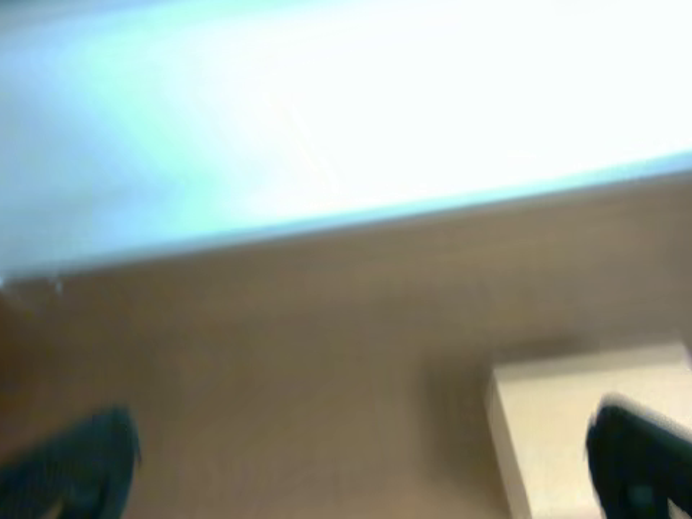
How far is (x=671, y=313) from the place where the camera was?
0.60 meters

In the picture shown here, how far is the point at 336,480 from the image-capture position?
20.90 inches

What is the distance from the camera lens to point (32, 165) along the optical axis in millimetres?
625

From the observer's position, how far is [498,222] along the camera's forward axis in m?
0.74

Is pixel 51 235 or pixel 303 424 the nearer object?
pixel 303 424

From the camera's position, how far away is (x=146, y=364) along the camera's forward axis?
65.9cm

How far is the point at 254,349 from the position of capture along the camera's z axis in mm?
652

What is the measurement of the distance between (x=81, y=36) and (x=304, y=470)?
0.54 meters

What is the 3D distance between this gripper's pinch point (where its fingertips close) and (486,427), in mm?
505

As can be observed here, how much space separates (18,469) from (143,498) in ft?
1.87

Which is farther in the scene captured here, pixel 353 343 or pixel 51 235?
pixel 51 235

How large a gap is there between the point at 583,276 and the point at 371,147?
1.165 feet

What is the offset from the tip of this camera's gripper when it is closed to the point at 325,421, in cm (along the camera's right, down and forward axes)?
(-2.9, 16.5, 48.1)

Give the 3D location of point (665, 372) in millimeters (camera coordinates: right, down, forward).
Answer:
(323, 114, 453)

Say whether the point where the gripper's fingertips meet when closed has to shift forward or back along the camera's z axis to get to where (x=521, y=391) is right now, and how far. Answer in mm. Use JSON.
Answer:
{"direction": "forward", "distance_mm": 366}

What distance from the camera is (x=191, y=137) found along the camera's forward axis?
618mm

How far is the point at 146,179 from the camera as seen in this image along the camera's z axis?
0.66m

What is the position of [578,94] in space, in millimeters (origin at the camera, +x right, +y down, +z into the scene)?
(319, -226, 623)

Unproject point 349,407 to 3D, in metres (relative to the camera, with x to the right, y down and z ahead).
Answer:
(0.005, 0.184, 0.583)

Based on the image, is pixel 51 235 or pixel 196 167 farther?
pixel 51 235

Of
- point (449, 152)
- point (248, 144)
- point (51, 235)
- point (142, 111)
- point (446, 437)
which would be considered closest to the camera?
point (446, 437)

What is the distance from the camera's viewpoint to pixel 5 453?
0.61 meters

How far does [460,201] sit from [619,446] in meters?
0.71

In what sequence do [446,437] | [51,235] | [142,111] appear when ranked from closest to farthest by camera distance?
[446,437], [142,111], [51,235]

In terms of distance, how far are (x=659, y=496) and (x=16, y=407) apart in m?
0.77

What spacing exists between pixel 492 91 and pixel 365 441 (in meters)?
0.47

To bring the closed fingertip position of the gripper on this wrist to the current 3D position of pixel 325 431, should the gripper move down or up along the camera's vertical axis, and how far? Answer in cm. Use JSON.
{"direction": "down", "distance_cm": 17.5}
